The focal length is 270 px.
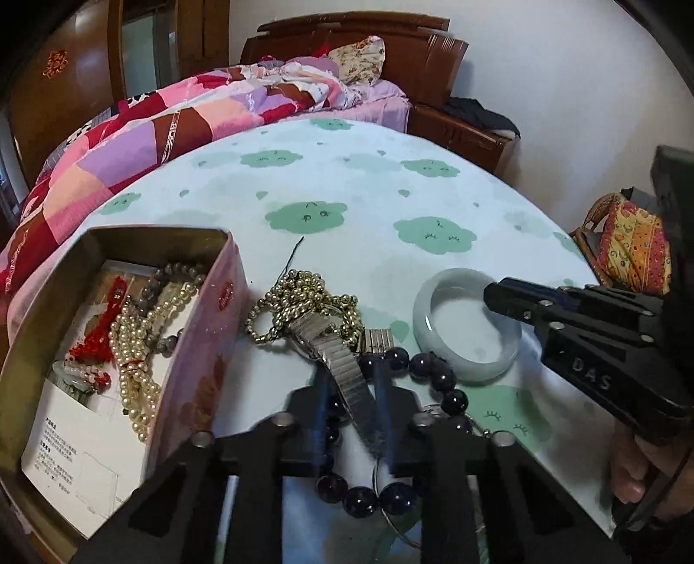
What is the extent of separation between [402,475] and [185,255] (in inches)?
6.57

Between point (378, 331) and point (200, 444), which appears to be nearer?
point (200, 444)

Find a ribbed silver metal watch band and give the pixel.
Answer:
(342,373)

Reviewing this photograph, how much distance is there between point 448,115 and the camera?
1079 mm

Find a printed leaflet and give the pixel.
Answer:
[73, 450]

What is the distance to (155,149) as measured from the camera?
50.1 centimetres

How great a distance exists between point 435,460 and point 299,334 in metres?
0.088

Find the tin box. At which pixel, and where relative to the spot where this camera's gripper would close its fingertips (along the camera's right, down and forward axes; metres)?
(204,347), offset (-0.063, -0.014, -0.028)

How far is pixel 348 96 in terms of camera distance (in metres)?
0.912

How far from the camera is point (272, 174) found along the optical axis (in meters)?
0.243

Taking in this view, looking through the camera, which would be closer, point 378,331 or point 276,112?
point 378,331

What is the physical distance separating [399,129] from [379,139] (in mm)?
1083

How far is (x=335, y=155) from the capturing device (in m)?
0.274

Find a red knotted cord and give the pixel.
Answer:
(103, 326)

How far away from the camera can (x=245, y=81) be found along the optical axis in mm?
812

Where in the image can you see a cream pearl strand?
[139, 347]

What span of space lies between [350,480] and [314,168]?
0.270m

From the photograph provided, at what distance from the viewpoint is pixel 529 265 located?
0.195m

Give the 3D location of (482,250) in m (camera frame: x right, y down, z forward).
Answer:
(0.111, -0.040, 0.201)

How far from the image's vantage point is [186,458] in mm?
55

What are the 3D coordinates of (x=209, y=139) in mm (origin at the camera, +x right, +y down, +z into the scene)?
(-423, -479, 619)
